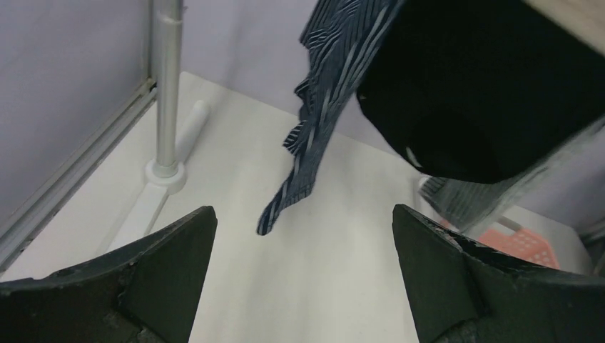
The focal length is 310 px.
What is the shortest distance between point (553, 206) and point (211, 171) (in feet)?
2.854

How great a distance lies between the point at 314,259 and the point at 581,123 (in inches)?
14.52

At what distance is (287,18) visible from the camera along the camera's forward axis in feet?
1.857

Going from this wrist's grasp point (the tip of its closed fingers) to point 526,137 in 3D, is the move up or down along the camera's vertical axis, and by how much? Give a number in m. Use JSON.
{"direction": "up", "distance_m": 0.046}

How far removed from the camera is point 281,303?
0.422 meters

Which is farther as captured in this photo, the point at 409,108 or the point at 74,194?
the point at 74,194

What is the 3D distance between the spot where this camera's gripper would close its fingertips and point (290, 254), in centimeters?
34.4

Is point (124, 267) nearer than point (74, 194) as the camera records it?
Yes

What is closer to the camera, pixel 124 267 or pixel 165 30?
pixel 124 267

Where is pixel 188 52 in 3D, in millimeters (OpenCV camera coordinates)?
(-245, -248, 634)

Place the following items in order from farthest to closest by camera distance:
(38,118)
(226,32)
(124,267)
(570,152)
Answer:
(226,32)
(38,118)
(570,152)
(124,267)

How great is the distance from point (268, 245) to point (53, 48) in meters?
0.384

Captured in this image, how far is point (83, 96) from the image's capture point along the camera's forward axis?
1.547ft

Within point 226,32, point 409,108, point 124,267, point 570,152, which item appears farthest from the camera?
point 226,32

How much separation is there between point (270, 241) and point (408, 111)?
276 mm

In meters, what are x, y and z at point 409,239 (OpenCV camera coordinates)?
(0.040, 0.026, 0.121)

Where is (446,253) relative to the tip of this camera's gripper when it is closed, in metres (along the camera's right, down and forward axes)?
(0.042, 0.005, -0.060)

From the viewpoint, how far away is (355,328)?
1.439ft

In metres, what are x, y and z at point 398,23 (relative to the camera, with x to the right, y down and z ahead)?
(0.108, -0.176, 0.361)

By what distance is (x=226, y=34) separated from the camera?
0.599 m

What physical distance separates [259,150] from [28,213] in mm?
349

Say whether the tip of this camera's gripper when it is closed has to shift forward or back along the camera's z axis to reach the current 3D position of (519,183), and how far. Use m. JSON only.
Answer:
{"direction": "forward", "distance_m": 0.108}

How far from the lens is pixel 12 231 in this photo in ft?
1.243

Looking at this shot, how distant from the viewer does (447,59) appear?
30.9cm

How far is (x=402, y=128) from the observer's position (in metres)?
0.368

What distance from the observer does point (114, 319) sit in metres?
0.075
